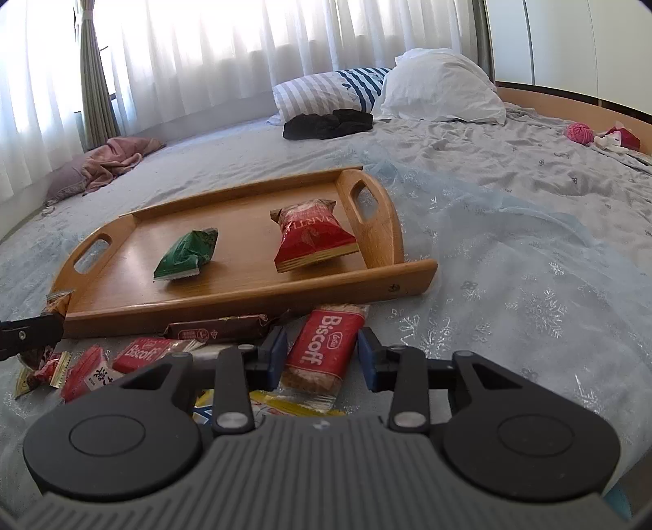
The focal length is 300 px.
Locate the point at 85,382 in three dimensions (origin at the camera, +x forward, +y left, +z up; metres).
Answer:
(0.128, 0.140, -0.072)

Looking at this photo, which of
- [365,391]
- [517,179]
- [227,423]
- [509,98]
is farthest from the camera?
[509,98]

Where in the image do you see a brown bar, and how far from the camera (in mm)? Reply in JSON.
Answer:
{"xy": [216, 328], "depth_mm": 174}

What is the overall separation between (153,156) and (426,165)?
1.288 metres

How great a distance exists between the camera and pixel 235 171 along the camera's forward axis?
58.3 cm

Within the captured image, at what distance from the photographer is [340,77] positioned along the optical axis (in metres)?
1.188

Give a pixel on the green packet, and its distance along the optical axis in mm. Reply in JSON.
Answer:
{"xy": [188, 255], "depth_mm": 245}

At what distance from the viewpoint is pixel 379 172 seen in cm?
39.6

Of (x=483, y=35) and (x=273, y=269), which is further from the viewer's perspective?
(x=483, y=35)

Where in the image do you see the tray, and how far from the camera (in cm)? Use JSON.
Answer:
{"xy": [253, 294], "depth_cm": 19.2}

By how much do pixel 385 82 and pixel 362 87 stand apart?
163 mm

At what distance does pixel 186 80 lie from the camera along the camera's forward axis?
136.9cm

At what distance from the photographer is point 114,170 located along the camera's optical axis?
0.978 meters

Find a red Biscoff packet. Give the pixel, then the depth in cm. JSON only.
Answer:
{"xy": [324, 351], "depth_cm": 13.3}

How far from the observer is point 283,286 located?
0.634 feet

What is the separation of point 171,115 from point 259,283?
1711 millimetres

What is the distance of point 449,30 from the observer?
1295 mm

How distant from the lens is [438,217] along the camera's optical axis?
0.913 ft

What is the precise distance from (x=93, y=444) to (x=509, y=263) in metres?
0.262

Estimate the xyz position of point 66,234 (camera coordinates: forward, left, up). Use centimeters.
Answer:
(38.0, 43.8, 4.4)
